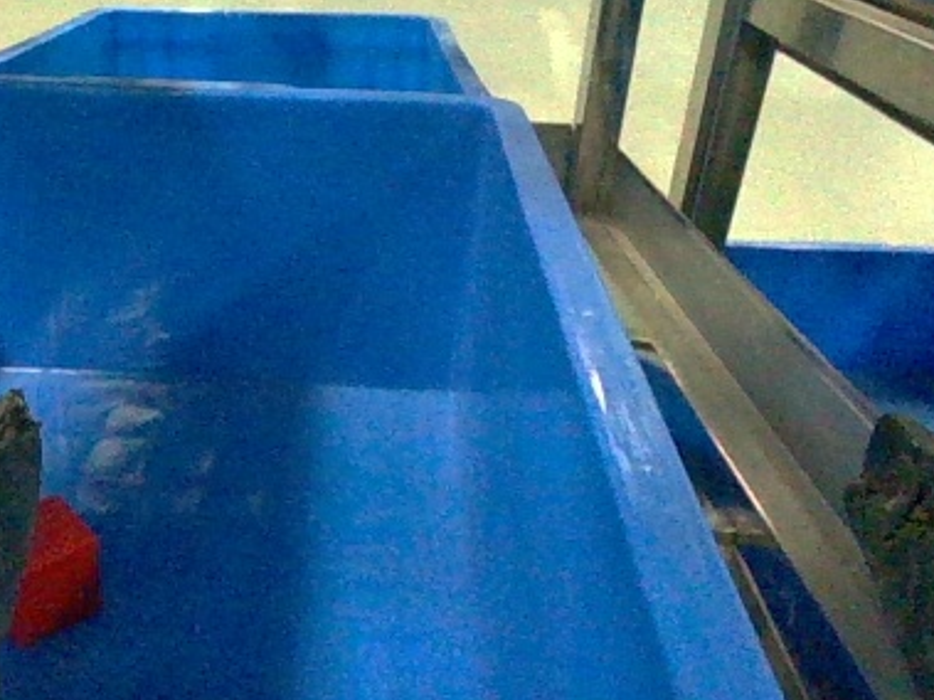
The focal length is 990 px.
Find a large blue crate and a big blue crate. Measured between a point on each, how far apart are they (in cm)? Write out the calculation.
Large blue crate: at (348, 52), depth ~ 94.7 cm
Big blue crate: at (457, 560), depth ~ 43.6 cm
Gap in the image plane ~ 31.0 cm
Depth gap = 94.7 - 43.6 = 51.1 cm
Total distance = sqrt(gap in the image plane**2 + depth gap**2) = sqrt(31.0**2 + 51.1**2) = 59.8 cm
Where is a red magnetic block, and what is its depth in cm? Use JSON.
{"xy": [57, 595], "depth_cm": 37.9}
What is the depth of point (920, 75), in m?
0.596
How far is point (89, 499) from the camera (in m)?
0.467
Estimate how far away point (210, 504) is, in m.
0.467
